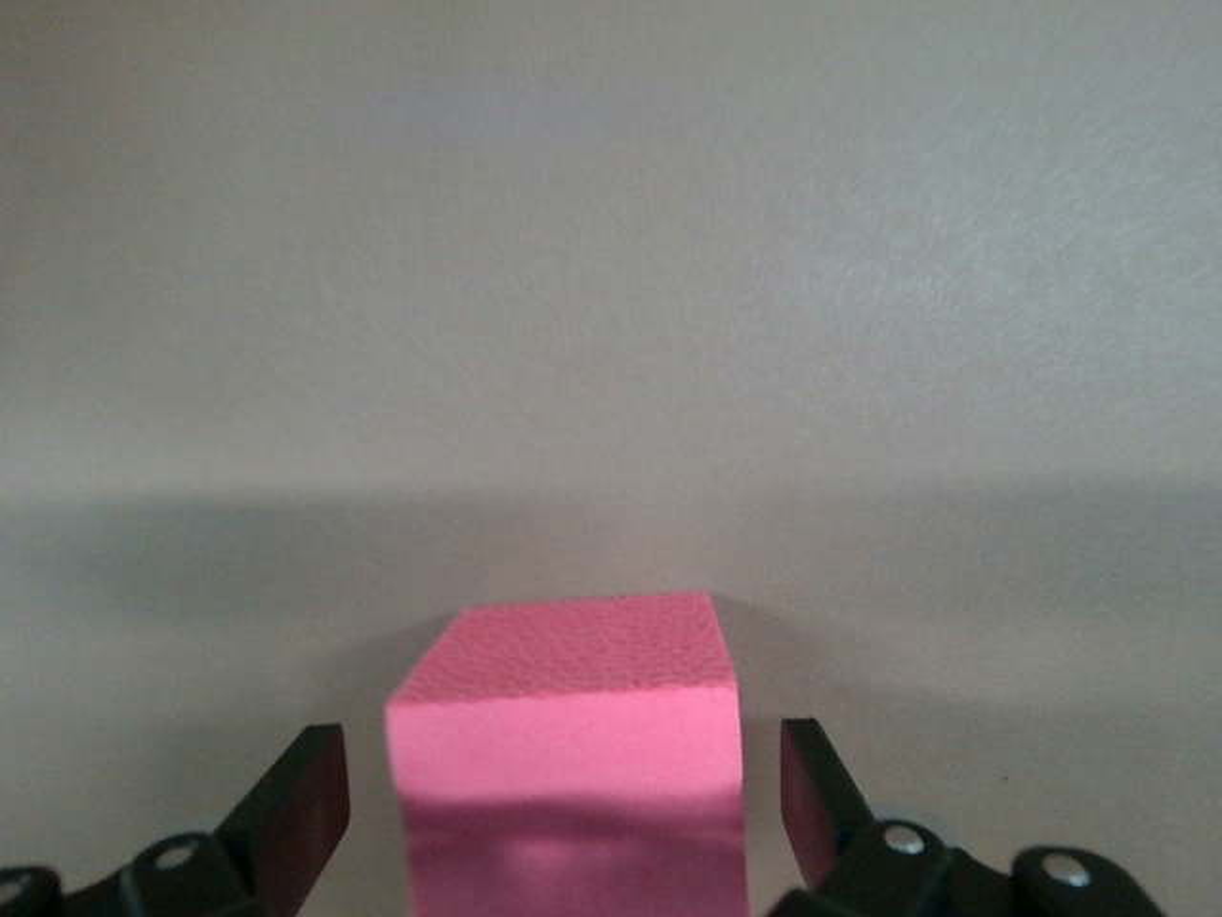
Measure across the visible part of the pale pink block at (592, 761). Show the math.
Actual span ~ 5.8 cm
Opposite edges: (395, 772), (740, 753)
Apparent span = sqrt((740 - 395)**2 + (772 - 753)**2) = 346 px
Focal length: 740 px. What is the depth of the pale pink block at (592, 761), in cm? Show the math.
Distance from the camera = focal length * actual span / apparent span = 740 * 5.8 / 346 = 12.4 cm
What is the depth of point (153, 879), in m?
0.097
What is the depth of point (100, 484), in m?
0.186
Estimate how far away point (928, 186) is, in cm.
17.2
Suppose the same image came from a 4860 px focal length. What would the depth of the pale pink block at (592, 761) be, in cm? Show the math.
Distance from the camera = focal length * actual span / apparent span = 4860 * 5.8 / 346 = 81.5 cm
